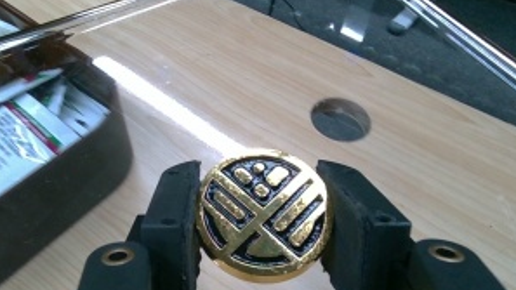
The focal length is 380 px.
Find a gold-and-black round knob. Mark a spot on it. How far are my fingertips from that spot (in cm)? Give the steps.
Where the fingertips would meet: at (255, 185), depth ≈ 11.2 cm
Gold-and-black round knob: at (263, 214), depth ≈ 8.7 cm
Ahead = object depth - fingertip depth = 8.7 - 11.2 = -2.5 cm
Right of the fingertips ≈ 0.0 cm
Down from the fingertips ≈ 0.5 cm
Total distance = √(ahead² + right² + down²) = √((-2.5)² + 0.0² + 0.5²) = 2.5 cm
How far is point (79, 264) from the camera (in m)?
0.234
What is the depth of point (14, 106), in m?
0.239
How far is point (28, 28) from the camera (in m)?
0.285
